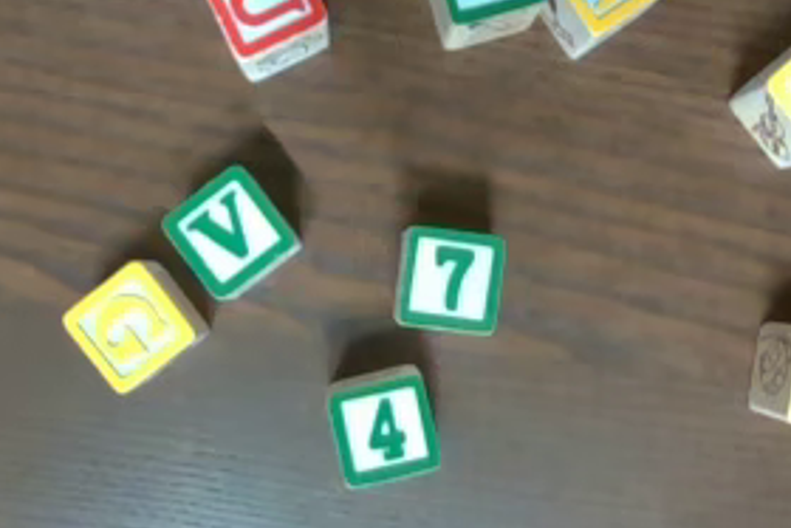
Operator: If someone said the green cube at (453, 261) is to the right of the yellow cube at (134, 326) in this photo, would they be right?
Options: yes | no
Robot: yes
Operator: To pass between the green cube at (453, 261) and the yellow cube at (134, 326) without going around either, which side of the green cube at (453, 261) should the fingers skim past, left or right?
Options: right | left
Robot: left
